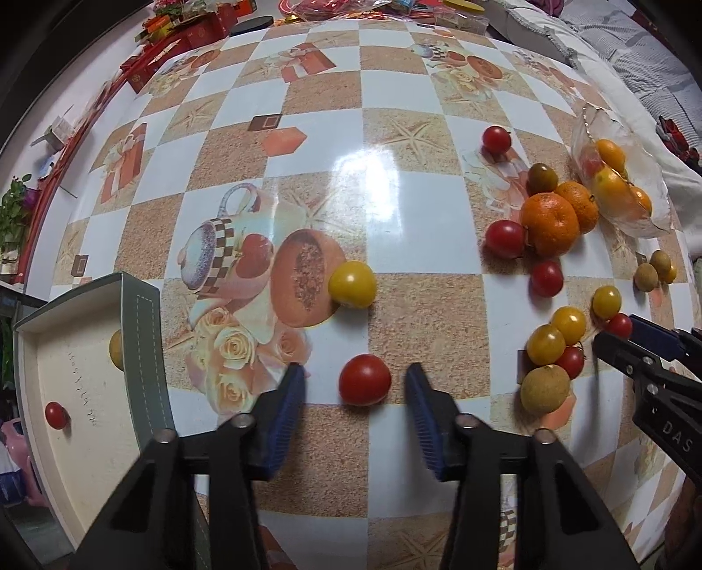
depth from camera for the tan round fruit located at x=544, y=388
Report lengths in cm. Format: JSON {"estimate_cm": 10.1}
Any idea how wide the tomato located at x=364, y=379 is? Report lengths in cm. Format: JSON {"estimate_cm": 2.2}
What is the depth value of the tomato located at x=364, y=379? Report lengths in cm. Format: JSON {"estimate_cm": 10.9}
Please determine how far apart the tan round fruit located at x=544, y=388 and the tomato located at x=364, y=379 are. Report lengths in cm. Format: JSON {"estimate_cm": 8.8}
